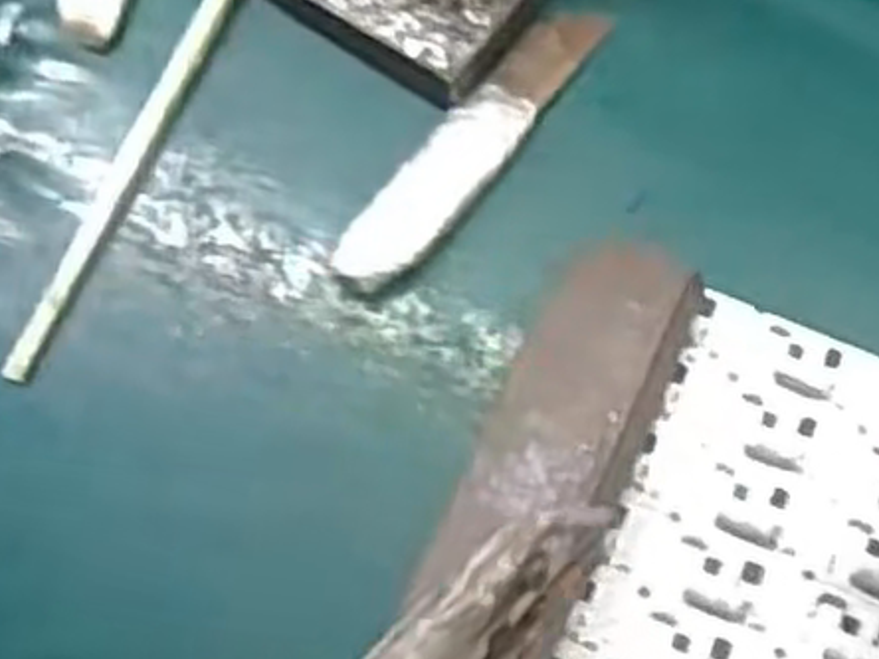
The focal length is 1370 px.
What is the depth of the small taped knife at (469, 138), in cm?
37.2
